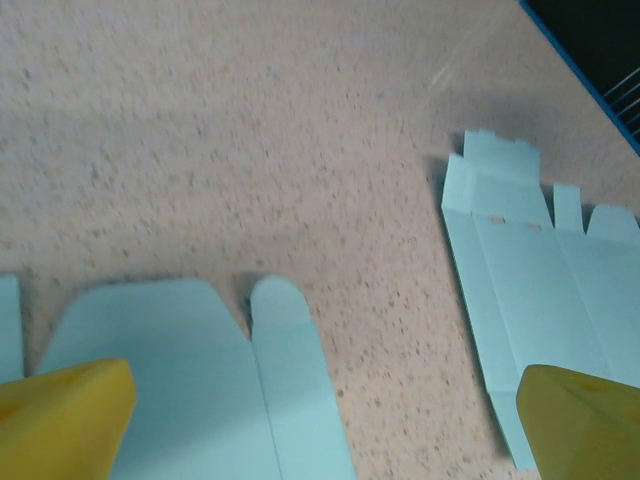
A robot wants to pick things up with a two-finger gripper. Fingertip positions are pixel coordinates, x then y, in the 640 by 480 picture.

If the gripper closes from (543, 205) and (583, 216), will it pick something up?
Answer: Yes

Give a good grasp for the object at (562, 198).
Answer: [[534, 201], [584, 204]]

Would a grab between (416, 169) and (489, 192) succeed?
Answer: Yes

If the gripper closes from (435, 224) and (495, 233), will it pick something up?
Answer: No

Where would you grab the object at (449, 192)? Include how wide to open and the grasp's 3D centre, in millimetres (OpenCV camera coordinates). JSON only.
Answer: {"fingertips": [[424, 182], [482, 191]], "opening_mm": 62, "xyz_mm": [116, -45, 335]}

